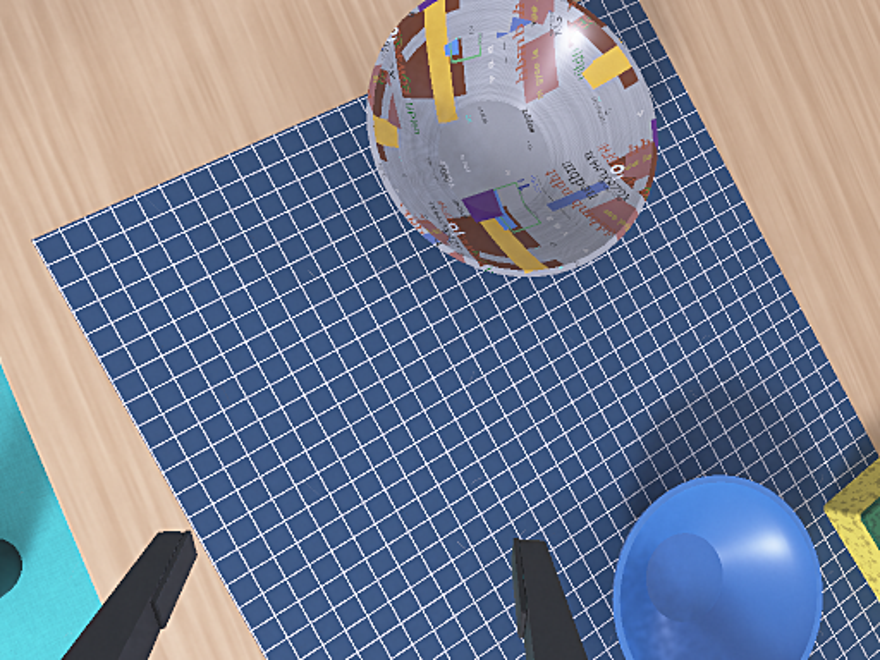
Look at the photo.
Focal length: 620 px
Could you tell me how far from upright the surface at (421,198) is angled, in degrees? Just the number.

45

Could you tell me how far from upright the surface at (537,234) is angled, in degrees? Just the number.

47

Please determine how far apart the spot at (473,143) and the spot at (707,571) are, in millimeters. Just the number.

302

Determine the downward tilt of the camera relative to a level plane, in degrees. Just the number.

77

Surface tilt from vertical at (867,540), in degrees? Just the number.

2

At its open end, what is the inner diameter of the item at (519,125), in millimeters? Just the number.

160

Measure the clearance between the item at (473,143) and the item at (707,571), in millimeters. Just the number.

136

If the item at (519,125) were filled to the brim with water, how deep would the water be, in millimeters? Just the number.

46

